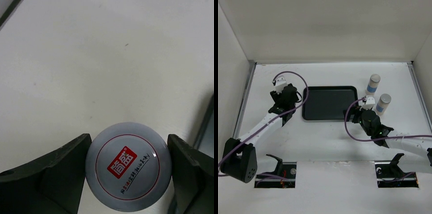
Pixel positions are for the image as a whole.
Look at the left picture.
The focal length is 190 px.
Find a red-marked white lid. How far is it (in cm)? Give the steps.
Position in the image: (129, 168)
Endpoints: (128, 122), (128, 211)
Size in pixels = 211 − 122 = 89 px
Real size ≈ 5.7 cm
Depth = focal length × real size / size in pixels = 190 × 5.7 / 89 = 12.2 cm
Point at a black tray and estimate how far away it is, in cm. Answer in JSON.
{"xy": [211, 110], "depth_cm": 28.8}
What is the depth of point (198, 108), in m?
0.300
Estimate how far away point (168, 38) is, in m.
0.325
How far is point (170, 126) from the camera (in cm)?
29.1
